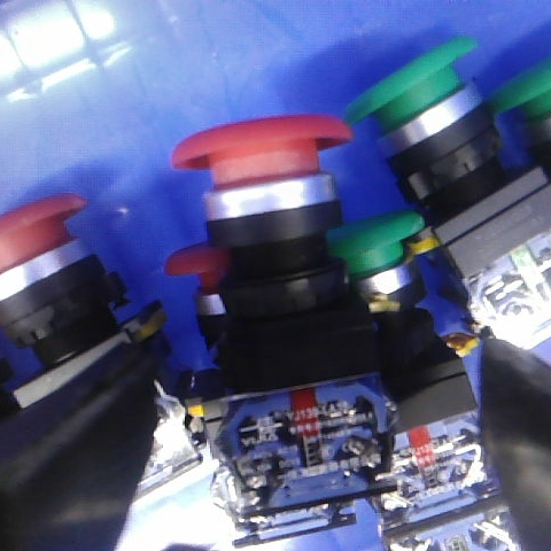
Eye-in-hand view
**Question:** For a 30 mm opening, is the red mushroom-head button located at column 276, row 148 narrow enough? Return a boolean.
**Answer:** True

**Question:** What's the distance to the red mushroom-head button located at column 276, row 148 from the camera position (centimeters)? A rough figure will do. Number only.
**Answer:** 11

